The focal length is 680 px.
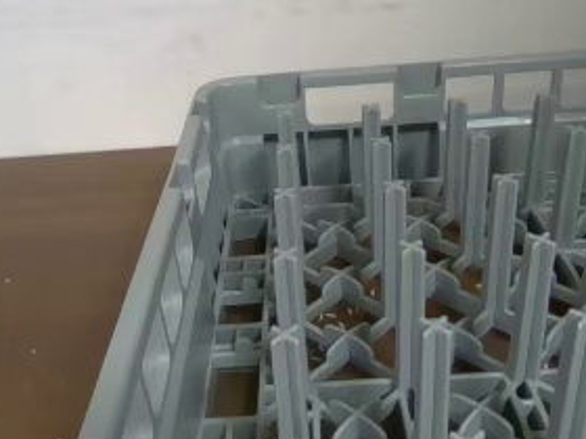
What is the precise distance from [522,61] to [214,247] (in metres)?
0.24

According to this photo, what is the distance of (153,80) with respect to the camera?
1.976 ft

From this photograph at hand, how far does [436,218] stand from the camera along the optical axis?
458 mm

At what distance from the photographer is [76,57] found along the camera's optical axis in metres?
0.59

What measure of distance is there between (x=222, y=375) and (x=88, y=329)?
10.5cm

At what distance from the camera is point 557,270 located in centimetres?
40.0

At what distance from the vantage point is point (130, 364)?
0.746 feet

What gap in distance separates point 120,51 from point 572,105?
37.1cm

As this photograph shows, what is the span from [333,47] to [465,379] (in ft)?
1.17

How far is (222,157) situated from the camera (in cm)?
47.6

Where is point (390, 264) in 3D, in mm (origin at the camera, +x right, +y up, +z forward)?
(50, -23, 354)

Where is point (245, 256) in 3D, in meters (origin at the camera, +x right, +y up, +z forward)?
(-0.030, -0.023, 0.431)

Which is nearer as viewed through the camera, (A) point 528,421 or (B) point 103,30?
(A) point 528,421

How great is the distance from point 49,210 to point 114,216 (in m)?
0.06

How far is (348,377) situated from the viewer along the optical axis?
0.34m

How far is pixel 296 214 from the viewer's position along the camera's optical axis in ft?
1.41

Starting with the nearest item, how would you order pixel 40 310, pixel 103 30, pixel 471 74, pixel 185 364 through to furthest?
1. pixel 185 364
2. pixel 40 310
3. pixel 471 74
4. pixel 103 30

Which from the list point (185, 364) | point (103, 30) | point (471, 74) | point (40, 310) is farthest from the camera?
point (103, 30)

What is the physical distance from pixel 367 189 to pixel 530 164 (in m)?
0.11

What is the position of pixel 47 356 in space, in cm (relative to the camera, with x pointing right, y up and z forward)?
(-14.2, -7.9, 39.0)

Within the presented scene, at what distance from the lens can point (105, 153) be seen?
63.1 cm

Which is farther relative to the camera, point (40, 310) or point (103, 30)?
point (103, 30)

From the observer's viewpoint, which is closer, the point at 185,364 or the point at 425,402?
the point at 425,402
